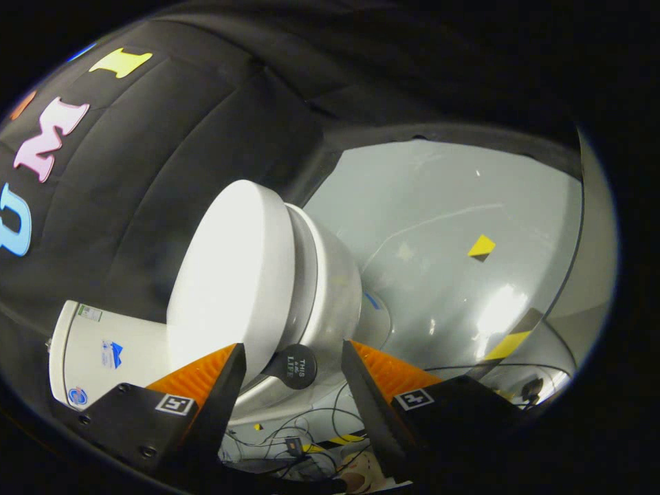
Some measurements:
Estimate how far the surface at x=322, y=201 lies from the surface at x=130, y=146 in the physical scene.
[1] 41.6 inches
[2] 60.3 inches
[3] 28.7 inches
[3]

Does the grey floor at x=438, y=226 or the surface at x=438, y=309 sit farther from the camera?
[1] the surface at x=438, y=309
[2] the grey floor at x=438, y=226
[2]

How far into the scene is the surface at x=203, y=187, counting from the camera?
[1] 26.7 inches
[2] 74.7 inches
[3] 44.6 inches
[1]

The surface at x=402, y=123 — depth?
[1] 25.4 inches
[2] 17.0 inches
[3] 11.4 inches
[1]

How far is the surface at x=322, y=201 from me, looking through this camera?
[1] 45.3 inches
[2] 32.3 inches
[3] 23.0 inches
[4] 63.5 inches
[2]

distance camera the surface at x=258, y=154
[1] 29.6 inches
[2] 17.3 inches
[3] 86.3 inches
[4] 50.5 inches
[1]

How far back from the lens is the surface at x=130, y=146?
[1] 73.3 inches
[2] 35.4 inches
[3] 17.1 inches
[3]

